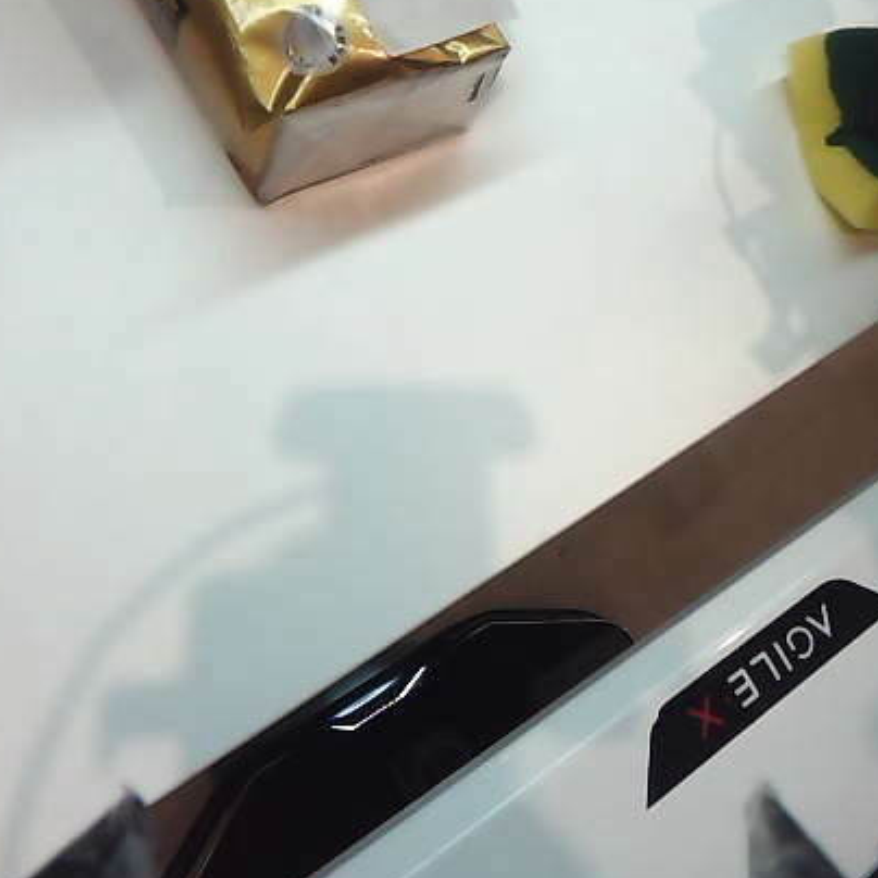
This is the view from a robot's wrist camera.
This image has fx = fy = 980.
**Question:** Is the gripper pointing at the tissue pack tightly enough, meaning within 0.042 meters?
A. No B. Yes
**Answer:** A

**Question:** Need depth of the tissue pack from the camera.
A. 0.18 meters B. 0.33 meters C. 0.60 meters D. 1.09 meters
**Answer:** B

